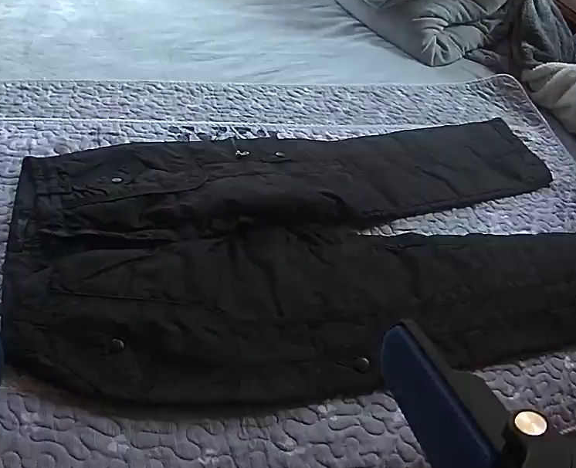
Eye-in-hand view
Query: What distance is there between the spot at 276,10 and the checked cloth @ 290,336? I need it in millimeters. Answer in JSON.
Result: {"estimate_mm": null}
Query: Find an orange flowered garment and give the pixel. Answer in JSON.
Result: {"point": null}
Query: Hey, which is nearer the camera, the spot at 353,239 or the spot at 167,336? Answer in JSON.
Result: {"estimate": "spot at 167,336"}
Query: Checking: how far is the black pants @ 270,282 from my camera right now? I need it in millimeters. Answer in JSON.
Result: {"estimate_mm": 573}
